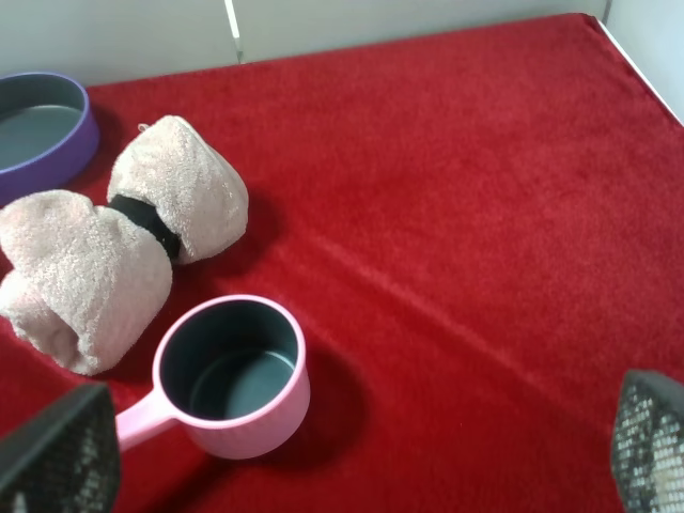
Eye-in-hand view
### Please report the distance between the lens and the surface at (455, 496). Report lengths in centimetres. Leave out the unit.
36.0

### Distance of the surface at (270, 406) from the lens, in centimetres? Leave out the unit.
34.4

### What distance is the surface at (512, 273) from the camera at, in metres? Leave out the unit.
0.459

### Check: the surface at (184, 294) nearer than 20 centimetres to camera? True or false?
false

